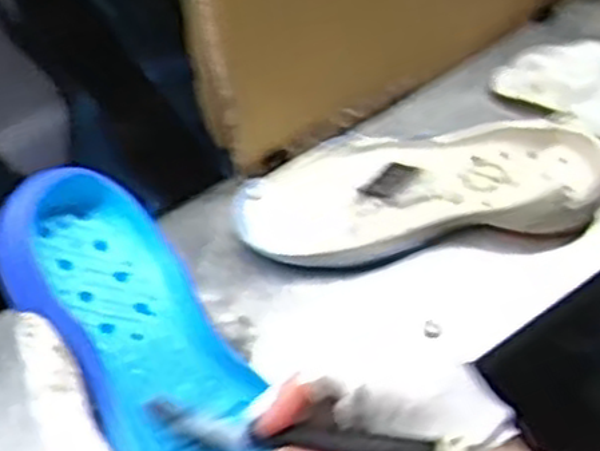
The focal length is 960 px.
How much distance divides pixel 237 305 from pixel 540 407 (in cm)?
89.2

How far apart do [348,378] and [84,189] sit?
12.50 inches

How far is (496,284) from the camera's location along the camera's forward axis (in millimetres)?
773

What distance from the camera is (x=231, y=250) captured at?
753 millimetres

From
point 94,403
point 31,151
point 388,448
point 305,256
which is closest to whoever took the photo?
point 388,448

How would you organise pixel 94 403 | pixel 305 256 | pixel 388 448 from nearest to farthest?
pixel 388 448 → pixel 94 403 → pixel 305 256

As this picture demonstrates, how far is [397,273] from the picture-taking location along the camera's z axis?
0.75 meters

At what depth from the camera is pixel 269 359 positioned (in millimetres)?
727

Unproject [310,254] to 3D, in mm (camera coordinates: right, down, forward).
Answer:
(8, 22, 727)

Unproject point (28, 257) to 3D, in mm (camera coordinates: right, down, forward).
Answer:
(-127, 15, 454)

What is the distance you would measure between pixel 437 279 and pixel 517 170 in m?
0.11

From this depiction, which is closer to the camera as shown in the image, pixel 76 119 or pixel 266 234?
pixel 266 234

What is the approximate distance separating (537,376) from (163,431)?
1.07 metres

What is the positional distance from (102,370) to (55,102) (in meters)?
0.47

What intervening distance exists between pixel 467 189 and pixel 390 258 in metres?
0.08

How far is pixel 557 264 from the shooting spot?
0.79 m

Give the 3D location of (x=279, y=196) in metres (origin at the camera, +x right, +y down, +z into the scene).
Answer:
(-0.016, -0.023, 0.752)

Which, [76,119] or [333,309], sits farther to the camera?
[76,119]

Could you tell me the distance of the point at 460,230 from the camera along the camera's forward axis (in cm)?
74.9

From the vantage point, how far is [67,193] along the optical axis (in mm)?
487

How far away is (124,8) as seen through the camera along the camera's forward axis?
3.246 ft

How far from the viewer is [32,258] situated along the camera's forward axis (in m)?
0.46

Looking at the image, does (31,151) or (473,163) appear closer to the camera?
(473,163)
